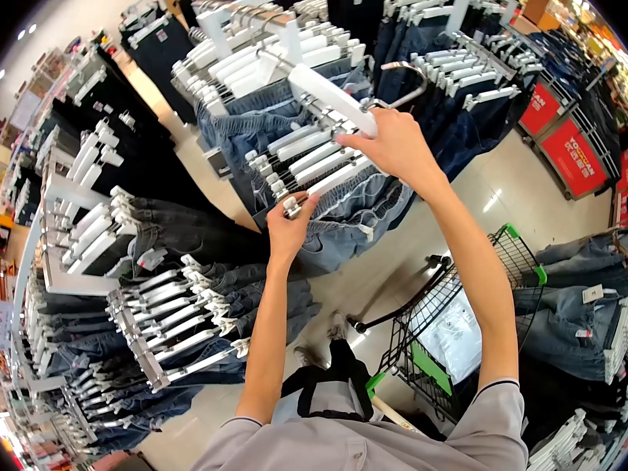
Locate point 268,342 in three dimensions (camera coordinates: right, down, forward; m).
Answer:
(-0.080, 0.186, 0.386)

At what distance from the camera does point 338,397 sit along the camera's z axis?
49.5 cm

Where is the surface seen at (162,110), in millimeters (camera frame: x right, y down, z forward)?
(-1521, -1286, 1818)

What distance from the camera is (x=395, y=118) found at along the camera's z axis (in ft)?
0.835

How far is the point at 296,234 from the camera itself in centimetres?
42.0

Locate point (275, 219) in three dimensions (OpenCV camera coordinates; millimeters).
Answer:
(-67, -28, 419)

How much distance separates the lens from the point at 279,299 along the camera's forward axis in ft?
1.363

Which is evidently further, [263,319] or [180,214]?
[180,214]

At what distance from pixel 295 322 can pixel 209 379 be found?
1.004ft

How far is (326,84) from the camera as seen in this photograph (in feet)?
0.821

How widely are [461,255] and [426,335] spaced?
0.866 metres

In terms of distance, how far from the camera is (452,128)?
22.36 inches

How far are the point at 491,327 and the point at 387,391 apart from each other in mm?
1340

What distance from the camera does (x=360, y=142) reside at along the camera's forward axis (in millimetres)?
297

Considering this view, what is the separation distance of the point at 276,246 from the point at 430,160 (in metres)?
0.287

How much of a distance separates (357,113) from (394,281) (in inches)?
54.93

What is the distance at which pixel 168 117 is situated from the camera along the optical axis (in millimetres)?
1815

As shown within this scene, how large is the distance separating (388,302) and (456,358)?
62.6 centimetres

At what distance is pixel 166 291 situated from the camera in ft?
1.356
